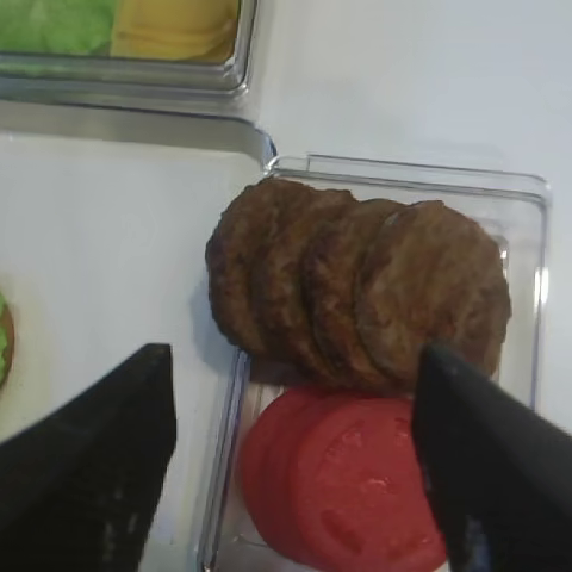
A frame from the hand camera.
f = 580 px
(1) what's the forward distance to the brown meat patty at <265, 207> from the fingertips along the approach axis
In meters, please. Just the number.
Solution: 0.144
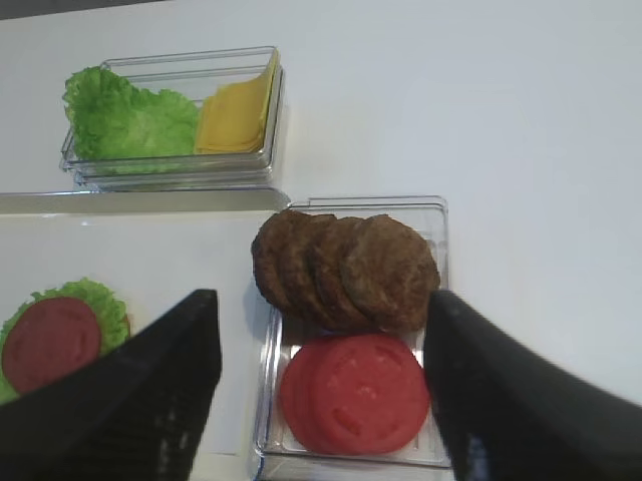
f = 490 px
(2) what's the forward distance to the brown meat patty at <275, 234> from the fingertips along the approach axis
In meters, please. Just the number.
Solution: 0.238
